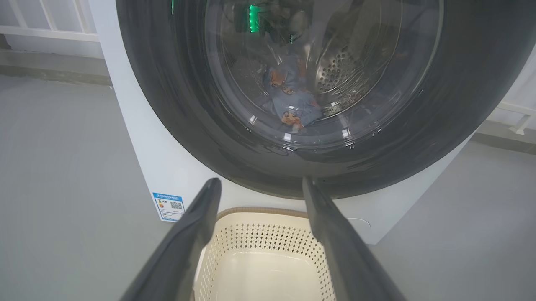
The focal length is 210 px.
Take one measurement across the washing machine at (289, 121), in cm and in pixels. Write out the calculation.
Actual size ≈ 53.1 cm
Edge pixels: (124, 121), (482, 121)
Size in the image = 482 - 124 = 358 px
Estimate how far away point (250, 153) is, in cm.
33.3
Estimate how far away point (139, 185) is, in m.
0.605
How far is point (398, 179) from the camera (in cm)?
33.1
